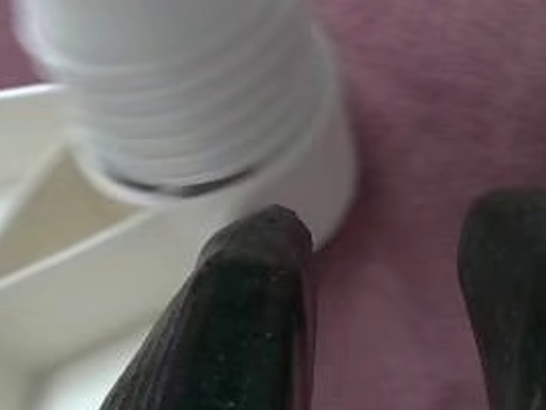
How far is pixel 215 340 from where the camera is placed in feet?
0.221

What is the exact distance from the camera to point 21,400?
0.173 metres

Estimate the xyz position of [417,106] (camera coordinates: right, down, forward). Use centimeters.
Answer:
(3.8, -2.6, 21.5)

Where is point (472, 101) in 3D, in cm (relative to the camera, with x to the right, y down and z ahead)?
(5.2, -2.7, 21.0)

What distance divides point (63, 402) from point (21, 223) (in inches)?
1.55

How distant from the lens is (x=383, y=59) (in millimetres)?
229

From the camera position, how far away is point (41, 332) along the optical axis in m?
0.169

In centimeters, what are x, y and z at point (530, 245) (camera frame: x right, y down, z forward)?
(2.5, 0.4, 7.9)

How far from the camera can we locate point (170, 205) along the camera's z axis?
0.160m

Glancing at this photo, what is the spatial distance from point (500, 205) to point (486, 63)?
0.431ft

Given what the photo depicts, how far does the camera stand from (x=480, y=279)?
0.085 metres

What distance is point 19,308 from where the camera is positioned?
6.44 inches

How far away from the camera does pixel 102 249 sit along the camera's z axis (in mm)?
165

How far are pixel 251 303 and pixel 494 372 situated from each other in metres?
0.024

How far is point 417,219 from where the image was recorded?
0.194 meters

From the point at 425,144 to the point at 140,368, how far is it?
0.150 metres
